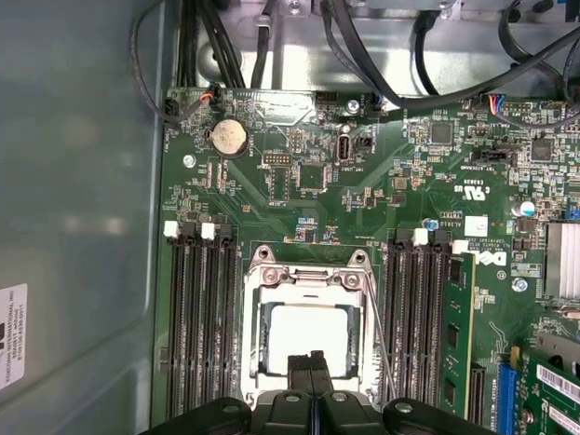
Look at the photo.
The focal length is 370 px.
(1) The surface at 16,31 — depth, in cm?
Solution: 10.7 cm.
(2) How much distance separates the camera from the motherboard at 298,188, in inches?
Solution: Somewhere near 8.5 in.
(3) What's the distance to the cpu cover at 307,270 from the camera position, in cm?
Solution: It's roughly 21.0 cm from the lens.
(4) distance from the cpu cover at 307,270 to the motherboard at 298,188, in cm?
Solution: My estimate is 4.7 cm.
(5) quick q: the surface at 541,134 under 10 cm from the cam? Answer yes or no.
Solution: no
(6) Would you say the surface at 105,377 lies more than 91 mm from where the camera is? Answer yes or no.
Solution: yes
